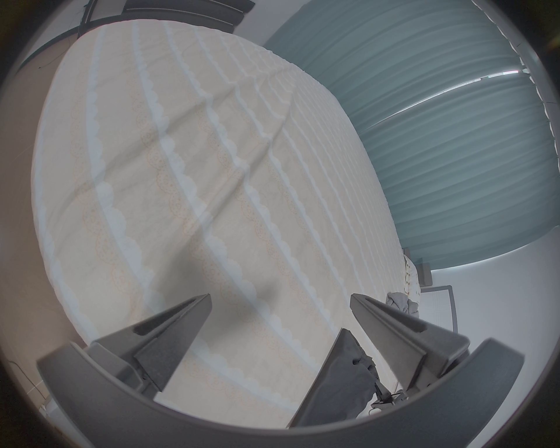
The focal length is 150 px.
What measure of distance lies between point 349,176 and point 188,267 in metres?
0.533

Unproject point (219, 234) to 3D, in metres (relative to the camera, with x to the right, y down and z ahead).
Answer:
(-0.063, 0.010, 0.151)

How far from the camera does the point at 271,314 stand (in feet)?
0.550

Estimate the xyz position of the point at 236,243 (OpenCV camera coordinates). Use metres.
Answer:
(-0.047, 0.021, 0.162)

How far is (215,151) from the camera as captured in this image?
16.6 cm

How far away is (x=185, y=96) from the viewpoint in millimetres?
145

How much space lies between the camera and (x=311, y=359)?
7.47 inches

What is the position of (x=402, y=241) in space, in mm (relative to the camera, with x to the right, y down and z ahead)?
(1358, 186, 1390)

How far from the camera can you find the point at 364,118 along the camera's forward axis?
1.119 m

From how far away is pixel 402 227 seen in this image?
1.330 metres

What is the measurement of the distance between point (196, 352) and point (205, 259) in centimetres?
9.2

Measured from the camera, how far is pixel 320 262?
0.255 m

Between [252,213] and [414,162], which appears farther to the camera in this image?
[414,162]

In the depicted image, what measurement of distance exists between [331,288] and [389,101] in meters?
1.619

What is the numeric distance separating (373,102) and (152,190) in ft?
5.561

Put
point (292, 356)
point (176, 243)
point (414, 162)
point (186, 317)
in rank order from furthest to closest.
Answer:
point (414, 162) → point (292, 356) → point (176, 243) → point (186, 317)

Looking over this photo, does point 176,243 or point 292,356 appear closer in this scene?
point 176,243

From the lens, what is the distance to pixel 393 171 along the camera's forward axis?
1.181m

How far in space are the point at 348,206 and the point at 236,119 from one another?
0.347 meters

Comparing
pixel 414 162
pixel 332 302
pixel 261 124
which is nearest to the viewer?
pixel 261 124

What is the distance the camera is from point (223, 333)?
0.126m

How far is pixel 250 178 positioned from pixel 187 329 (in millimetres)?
177

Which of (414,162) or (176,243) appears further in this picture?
(414,162)
